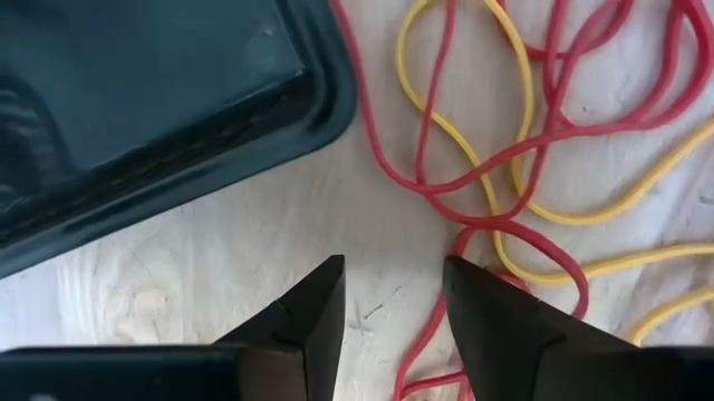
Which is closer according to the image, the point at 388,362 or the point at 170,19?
the point at 170,19

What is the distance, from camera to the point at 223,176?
0.364 ft

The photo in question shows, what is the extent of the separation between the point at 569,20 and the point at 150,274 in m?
0.149

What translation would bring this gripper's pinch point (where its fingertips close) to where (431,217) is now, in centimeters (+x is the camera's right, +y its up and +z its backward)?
(1.2, 1.5, -0.1)

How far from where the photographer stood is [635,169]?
101 mm

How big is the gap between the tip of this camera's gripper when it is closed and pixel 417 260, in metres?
0.011

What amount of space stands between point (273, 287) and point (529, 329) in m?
0.083

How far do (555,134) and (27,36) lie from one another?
151 millimetres

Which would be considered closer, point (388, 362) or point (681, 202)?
point (681, 202)

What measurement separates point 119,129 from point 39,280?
7.0 cm

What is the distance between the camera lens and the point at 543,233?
0.108m

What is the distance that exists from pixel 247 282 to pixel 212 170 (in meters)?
0.039

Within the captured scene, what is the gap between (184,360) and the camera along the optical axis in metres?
0.035

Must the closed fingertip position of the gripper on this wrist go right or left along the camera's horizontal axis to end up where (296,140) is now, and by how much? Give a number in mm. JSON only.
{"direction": "left", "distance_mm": 29}

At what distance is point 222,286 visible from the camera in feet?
0.405

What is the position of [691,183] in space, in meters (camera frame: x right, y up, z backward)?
(0.093, 0.006, -0.101)

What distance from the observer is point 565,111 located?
0.322 ft

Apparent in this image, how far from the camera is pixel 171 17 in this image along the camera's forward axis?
0.096m

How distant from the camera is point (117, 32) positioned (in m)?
0.100

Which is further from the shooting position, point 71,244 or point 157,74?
point 71,244

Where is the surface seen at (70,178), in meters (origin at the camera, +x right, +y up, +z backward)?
(-0.094, 0.009, -0.116)

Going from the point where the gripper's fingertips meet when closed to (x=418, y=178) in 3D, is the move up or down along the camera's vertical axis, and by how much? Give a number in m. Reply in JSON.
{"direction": "up", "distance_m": 0.027}

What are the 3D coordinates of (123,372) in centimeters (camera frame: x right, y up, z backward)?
(-2.3, -1.7, -3.5)

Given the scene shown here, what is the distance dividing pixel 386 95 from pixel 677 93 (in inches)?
3.03

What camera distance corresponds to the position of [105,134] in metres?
0.110
